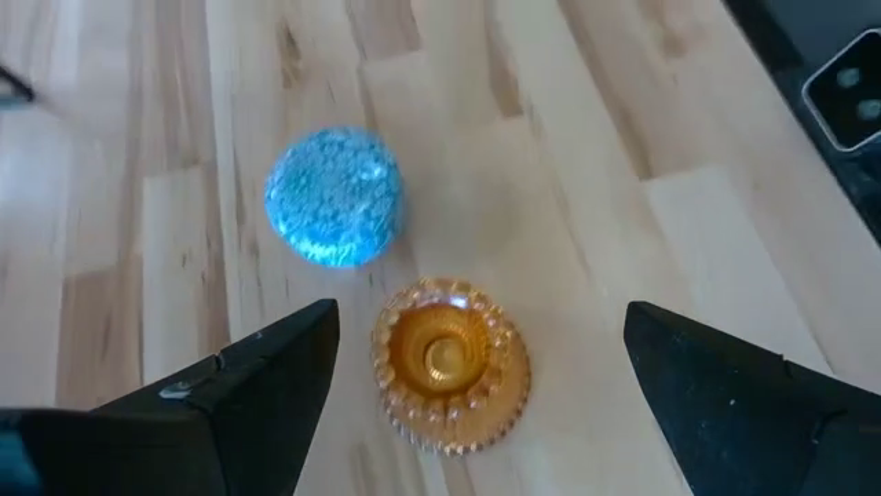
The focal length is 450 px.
Q1. How much approach distance remains between the fingertips and the amber holder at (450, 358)? Answer in cm.
A1. 6.8

Q2. What two moves in the plane at right angles to the fingers would put the TCP in line with the amber holder? Answer in cm. Positive means right and up.
A2. -0.7, -5.4

